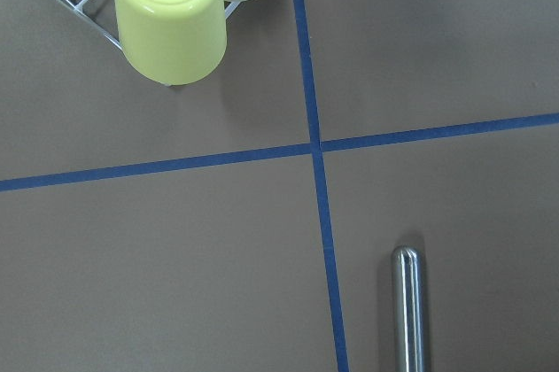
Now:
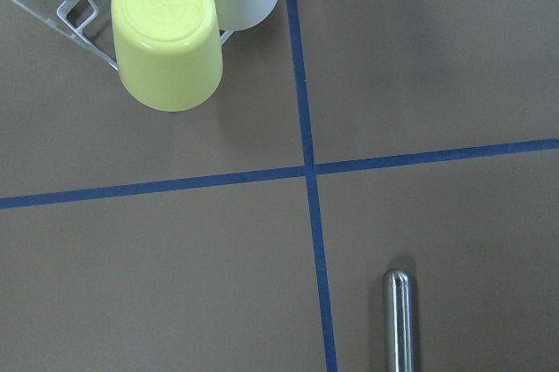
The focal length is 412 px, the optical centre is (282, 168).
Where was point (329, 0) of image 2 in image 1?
out of view
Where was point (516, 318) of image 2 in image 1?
[527, 295]
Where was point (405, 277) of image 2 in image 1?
[414, 254]
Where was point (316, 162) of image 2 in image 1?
[322, 139]
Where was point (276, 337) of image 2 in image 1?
[284, 317]
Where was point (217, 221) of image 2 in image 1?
[222, 200]
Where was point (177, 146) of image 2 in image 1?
[181, 125]
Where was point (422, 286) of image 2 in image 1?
[431, 263]
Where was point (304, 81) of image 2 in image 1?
[309, 56]
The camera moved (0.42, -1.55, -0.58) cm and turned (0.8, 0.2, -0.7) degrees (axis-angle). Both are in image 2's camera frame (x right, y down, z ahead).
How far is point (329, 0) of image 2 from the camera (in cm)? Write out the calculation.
In image 1: out of view, so can't triangulate
Depth: about 38.3 cm
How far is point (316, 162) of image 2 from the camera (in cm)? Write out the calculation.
In image 1: (322, 139)
Lens distortion: small
Without the rotation = (322, 139) rotated by (-0.8, -0.2, 0.7) degrees = (321, 145)
Shift in y = 145 - 162 = -17 px
Pixels from centre = 145 - 168 = -23 px
Depth = (focal length * move down - pixels from centre * move ahead) / shift = (412 * (-1.55) - (-23) * (-0.58)) / (-17) = (-638.6 - 13.34) / (-17) = -651.94 / (-17) = 38.3 cm
